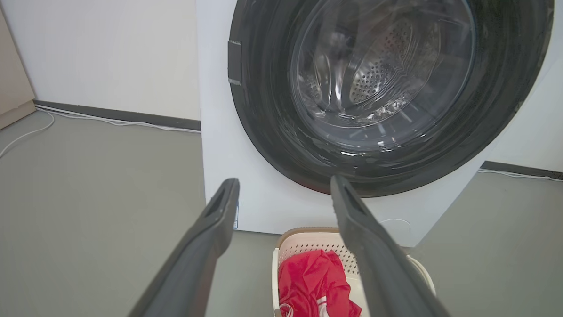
Tell me the distance from the viewpoint to the surface at (x=352, y=272). Roughly is fine.
59 cm or so.

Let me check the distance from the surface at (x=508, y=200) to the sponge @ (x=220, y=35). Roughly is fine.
I can't find the sponge in this picture.

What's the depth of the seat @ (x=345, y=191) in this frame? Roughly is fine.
I don't see the seat anywhere in the frame.

How far from the camera would you say the door @ (x=256, y=109) is? Roughly is fine.
Looks like 41 cm.

